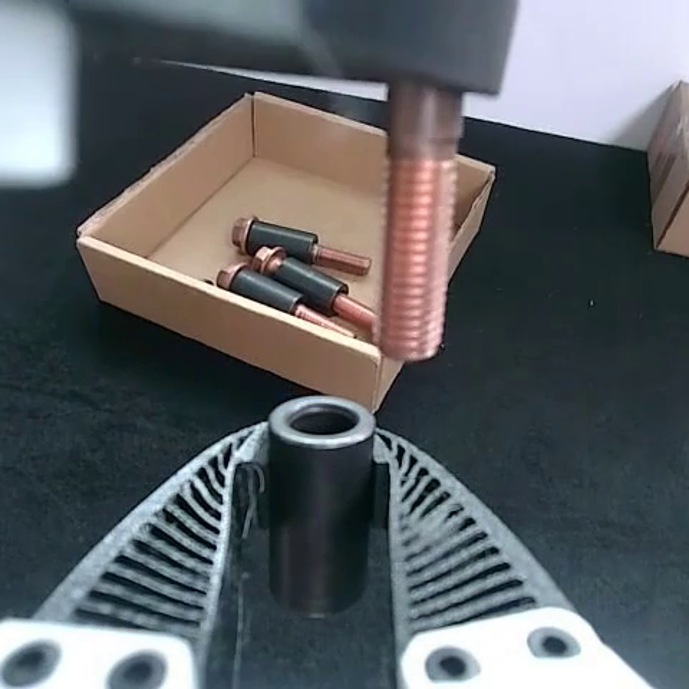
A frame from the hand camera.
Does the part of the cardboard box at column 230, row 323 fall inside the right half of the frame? no
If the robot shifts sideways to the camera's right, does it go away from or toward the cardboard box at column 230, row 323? away from
